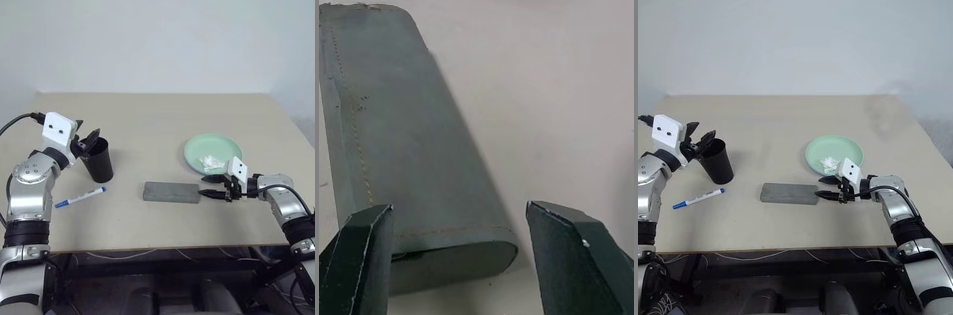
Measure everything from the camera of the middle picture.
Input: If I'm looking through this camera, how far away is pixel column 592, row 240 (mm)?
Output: 78
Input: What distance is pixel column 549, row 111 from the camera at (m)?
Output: 0.225
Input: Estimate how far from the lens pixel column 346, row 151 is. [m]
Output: 0.140
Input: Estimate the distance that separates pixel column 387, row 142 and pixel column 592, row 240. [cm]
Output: 9.3
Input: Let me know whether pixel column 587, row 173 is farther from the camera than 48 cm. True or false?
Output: false
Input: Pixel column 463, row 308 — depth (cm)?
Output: 13.8
